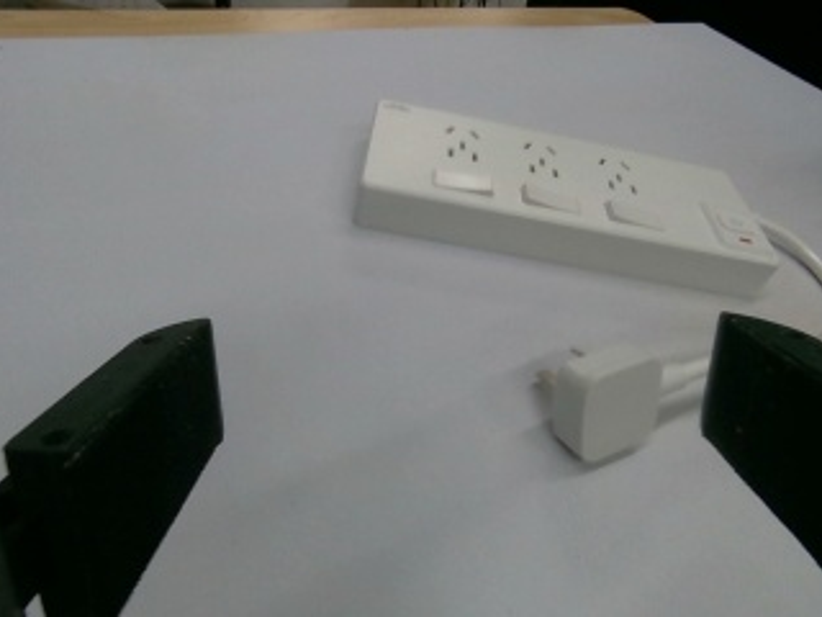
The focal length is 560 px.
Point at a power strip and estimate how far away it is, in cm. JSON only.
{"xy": [473, 183], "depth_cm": 26.8}
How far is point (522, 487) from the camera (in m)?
0.191
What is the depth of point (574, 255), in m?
0.275
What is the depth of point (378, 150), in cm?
27.8
